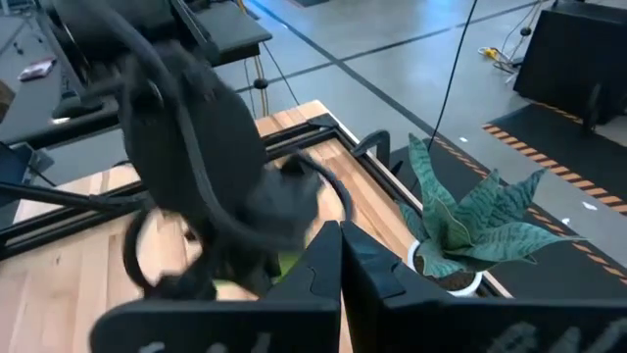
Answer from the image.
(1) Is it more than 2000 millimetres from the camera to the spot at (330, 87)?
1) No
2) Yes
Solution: 2
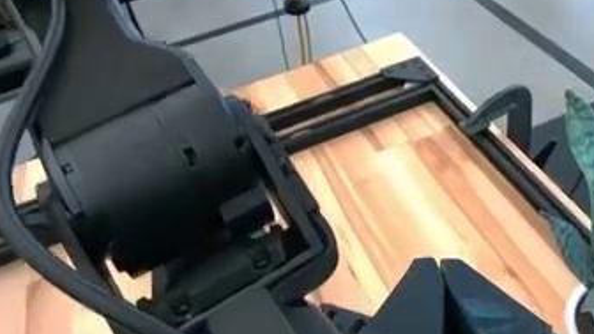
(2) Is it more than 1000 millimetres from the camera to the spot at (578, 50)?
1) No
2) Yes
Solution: 2
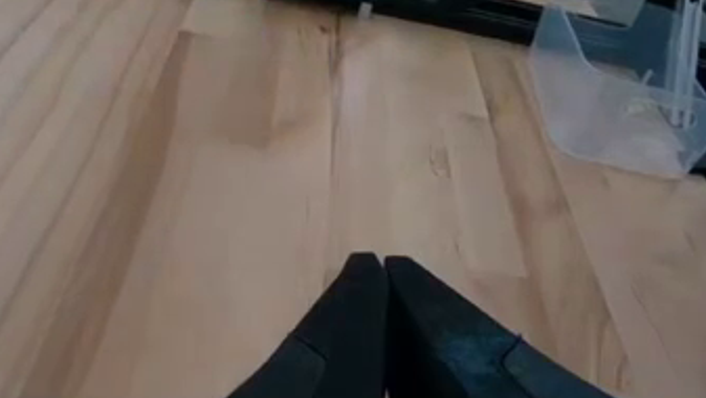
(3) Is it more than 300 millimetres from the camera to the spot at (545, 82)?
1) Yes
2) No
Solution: 1
